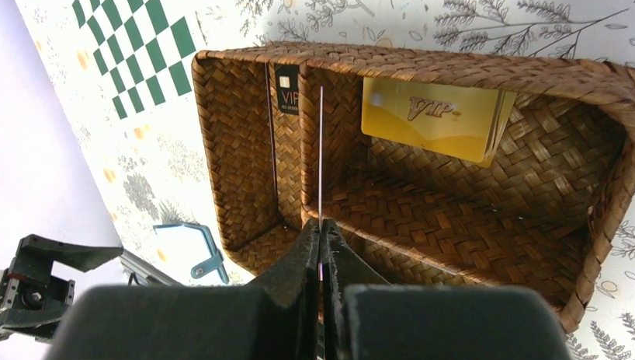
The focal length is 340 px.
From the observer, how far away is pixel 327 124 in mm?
212

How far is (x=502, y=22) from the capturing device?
18.2 cm

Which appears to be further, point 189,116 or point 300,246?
point 189,116

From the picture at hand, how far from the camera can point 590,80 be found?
125mm

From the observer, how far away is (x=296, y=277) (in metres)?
0.08

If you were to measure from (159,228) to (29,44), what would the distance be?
1.912ft

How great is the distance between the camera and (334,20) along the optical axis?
0.25 metres

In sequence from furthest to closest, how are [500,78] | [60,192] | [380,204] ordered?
[60,192]
[380,204]
[500,78]

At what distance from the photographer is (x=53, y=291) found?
495 mm

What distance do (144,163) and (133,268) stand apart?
1.555 feet

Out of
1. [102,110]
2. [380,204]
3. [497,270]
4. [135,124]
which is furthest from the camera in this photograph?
[102,110]

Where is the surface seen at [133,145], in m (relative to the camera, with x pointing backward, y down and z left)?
(-0.589, -0.060, 0.320)

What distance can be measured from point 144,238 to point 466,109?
75.8 centimetres

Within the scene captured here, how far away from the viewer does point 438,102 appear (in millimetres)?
199

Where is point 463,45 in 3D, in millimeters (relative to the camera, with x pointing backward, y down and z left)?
(-199, -81, -88)

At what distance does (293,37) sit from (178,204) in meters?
0.39

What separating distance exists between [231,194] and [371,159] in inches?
5.19

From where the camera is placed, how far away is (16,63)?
776 mm

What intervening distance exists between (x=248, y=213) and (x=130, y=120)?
13.92 inches

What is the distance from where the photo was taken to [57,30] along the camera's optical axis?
2.008 ft

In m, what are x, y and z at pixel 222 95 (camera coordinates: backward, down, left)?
(-0.269, -0.067, 0.076)

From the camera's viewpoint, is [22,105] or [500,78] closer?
[500,78]

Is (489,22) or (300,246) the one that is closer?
(300,246)
